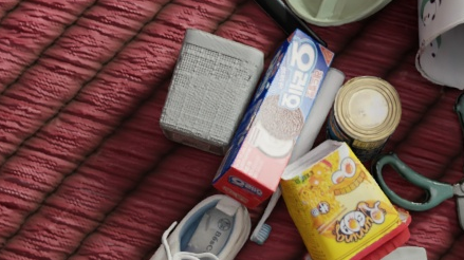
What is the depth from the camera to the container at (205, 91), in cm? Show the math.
Edges: (228, 39), (194, 147)
True size across the view: about 12.7 cm
Size in the image = sqrt((228 - 194)^2 + (147 - 39)^2) = 113 px
Focal length: about 970 px
Distance from the camera = focal length * true size / size in the image = 970 * 12.7 / 113 = 109.0 cm
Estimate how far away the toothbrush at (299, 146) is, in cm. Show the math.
Edges: (338, 69), (256, 243)
True size across the view: about 22.1 cm
Size in the image = sqrt((338 - 256)^2 + (243 - 69)^2) = 192 px
Distance from the camera = focal length * true size / size in the image = 970 * 22.1 / 192 = 111.7 cm
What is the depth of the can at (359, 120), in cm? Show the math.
Edges: (385, 80), (346, 143)
True size across the view: about 8.3 cm
Size in the image = sqrt((385 - 346)^2 + (143 - 80)^2) = 74 px
Distance from the camera = focal length * true size / size in the image = 970 * 8.3 / 74 = 108.8 cm
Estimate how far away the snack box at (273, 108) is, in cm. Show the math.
Edges: (311, 37), (237, 201)
True size across the view: about 19.8 cm
Size in the image = sqrt((311 - 237)^2 + (201 - 37)^2) = 180 px
Distance from the camera = focal length * true size / size in the image = 970 * 19.8 / 180 = 106.7 cm
